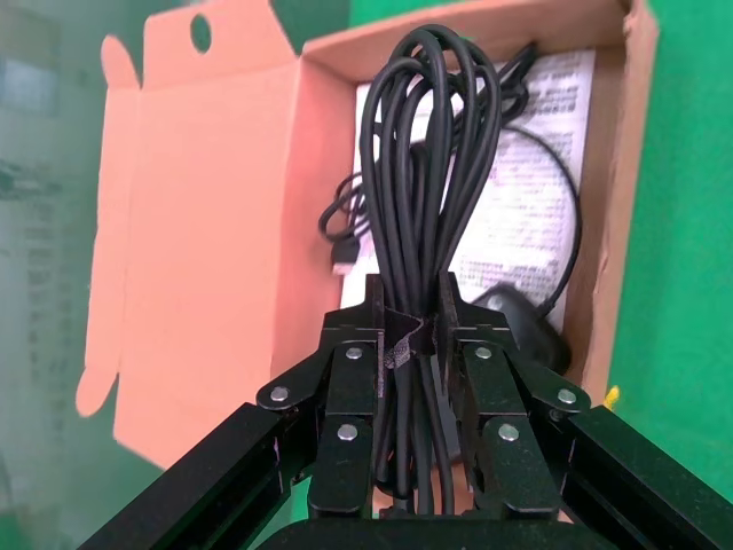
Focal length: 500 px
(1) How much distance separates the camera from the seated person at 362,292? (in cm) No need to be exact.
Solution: Not in view
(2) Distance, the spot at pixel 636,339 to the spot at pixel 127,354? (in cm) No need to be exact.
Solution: About 37 centimeters
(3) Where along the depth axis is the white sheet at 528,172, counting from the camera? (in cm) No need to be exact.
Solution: About 24 centimeters
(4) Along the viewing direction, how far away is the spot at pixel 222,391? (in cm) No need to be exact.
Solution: About 33 centimeters
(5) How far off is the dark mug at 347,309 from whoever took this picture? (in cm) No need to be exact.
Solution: Dark mug not visible
